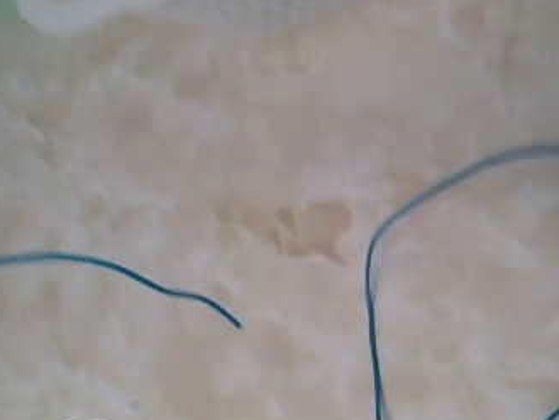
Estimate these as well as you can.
From the camera's viewpoint, is point (148, 163) closer in than point (515, 371)? Answer in JSON. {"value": false}
What's the camera depth reading for point (158, 132) in cm? Answer in JSON. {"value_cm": 36.0}
Camera-to-point (437, 373) range in cm? Answer in JSON. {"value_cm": 23.8}
What distance is point (153, 138) from the camera at in cm? Answer in JSON. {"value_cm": 36.1}
Can you measure point (437, 187) to point (153, 138) in cm? Answer in JSON. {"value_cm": 16.9}
Which is nearer to the camera, would you say: point (71, 320) or point (437, 187)? Answer in JSON. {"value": "point (437, 187)"}
